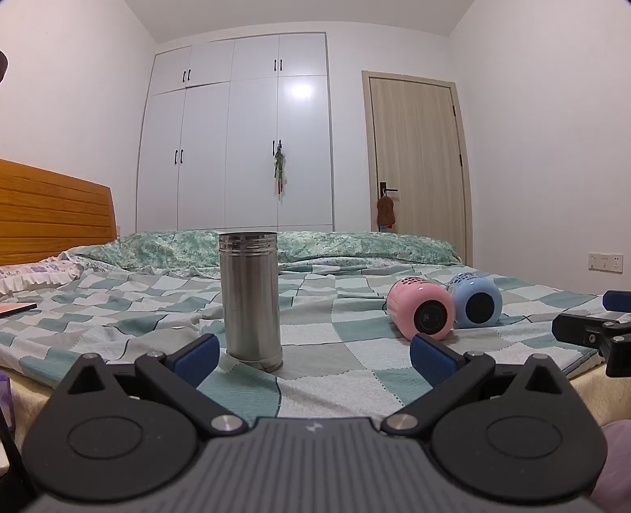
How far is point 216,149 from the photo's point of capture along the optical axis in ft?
7.600

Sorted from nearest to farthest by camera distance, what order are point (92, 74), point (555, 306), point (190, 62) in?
1. point (555, 306)
2. point (92, 74)
3. point (190, 62)

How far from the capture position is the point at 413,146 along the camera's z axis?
7.707ft

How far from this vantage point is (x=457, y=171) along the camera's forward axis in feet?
7.764

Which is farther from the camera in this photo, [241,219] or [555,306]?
[241,219]

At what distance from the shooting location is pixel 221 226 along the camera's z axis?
2347 mm

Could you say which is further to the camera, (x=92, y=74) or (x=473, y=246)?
(x=473, y=246)

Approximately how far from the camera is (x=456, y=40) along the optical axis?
215.0cm

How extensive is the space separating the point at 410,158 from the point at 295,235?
1587 mm

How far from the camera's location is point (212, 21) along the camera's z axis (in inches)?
82.80

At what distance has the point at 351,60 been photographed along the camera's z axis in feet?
7.558

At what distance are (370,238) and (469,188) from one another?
171.7cm

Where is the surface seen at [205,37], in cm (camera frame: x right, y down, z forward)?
(-109.5, -218.3, 225.4)

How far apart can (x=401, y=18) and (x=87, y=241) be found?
326.8cm

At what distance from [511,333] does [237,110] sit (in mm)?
2569

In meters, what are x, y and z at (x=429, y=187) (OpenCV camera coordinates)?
(0.967, -0.585, 2.367)

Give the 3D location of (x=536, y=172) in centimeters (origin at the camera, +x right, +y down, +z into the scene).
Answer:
(144.4, -56.1, 151.6)

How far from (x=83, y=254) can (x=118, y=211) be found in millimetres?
1188

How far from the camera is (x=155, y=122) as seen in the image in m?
2.290

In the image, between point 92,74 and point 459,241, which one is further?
point 459,241

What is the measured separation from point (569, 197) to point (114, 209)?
3159 millimetres

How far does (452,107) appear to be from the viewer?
2340mm

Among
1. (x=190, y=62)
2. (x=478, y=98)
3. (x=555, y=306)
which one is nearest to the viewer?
(x=555, y=306)
